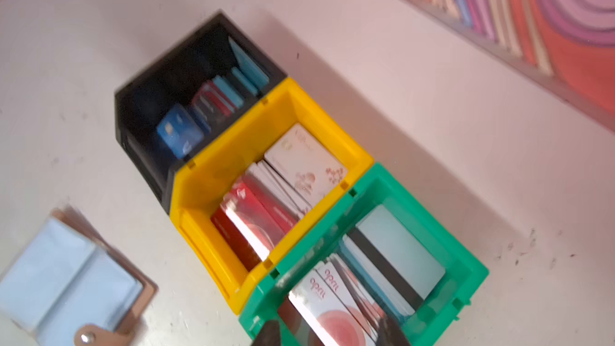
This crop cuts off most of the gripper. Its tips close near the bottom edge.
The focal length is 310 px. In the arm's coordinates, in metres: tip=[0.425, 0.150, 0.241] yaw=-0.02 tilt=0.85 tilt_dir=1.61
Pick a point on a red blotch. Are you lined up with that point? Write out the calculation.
Red blotch: at (331, 328)
Spot straight below the gripper: (342, 307)
Gap right in the picture ~ -0.012 m
Gap up in the picture ~ -0.016 m
Picture right, in the arm's axes = (cos(yaw), sin(yaw)) = (cos(-0.02), sin(-0.02)) = (1.000, -0.020)
Picture up, in the arm's axes = (-sin(yaw), cos(yaw)) = (0.020, 1.000)
Move = gap right * picture right + gap up * picture up = -0.012 * (1.000, -0.020) + (-0.016) * (0.020, 1.000) = (-0.012, -0.016) m
Target = tip + move = (0.425, 0.150) + (-0.012, -0.016) = (0.413, 0.134) m
Length of the move = sqrt((-0.012)**2 + (-0.016)**2) = 0.02000 m
Lined up (within 0.02 m)? 0.02000 >= 0.02, so no
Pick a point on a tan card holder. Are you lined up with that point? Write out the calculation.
Tan card holder: at (69, 295)
Spot straight below the gripper: (342, 307)
Gap right in the picture ~ -0.289 m
Gap up in the picture ~ 0.011 m
Picture right, in the arm's axes = (cos(yaw), sin(yaw)) = (cos(-0.02), sin(-0.02)) = (1.000, -0.020)
Picture up, in the arm's axes = (-sin(yaw), cos(yaw)) = (0.020, 1.000)
Move = gap right * picture right + gap up * picture up = -0.289 * (1.000, -0.020) + 0.011 * (0.020, 1.000) = (-0.289, 0.017) m
Target = tip + move = (0.425, 0.150) + (-0.289, 0.017) = (0.136, 0.167) m
Length of the move = sqrt((-0.289)**2 + 0.017**2) = 0.289 m
Lined up (within 0.02 m)? 0.289 >= 0.02, so no
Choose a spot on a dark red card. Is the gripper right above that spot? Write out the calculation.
Dark red card: at (247, 219)
Spot straight below the gripper: (342, 307)
Gap right in the picture ~ -0.100 m
Gap up in the picture ~ 0.080 m
Picture right, in the arm's axes = (cos(yaw), sin(yaw)) = (cos(-0.02), sin(-0.02)) = (1.000, -0.020)
Picture up, in the arm's axes = (-sin(yaw), cos(yaw)) = (0.020, 1.000)
Move = gap right * picture right + gap up * picture up = -0.100 * (1.000, -0.020) + 0.080 * (0.020, 1.000) = (-0.098, 0.082) m
Target = tip + move = (0.425, 0.150) + (-0.098, 0.082) = (0.327, 0.232) m
Length of the move = sqrt((-0.098)**2 + 0.082**2) = 0.128 m
Lined up (within 0.02 m)? 0.128 >= 0.02, so no
